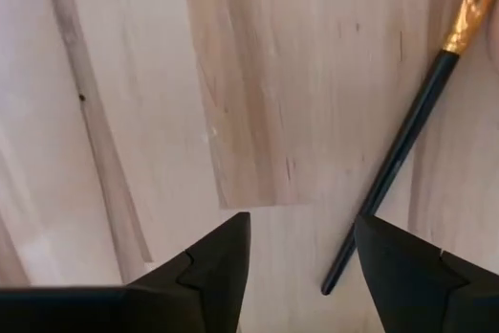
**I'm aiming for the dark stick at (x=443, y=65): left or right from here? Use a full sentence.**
Relative to the end effector, the dark stick at (x=443, y=65) falls on the right.

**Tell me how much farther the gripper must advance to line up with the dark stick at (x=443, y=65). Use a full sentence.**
Along where the gripper points, the separation between its tips and the dark stick at (x=443, y=65) is 3.2 cm.

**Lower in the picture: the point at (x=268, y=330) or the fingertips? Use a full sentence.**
The point at (x=268, y=330) is lower in the picture.

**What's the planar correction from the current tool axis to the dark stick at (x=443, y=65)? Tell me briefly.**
Move the gripper 5.5 cm right and 5.5 cm up.

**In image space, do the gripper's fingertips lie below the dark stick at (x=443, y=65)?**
Yes.

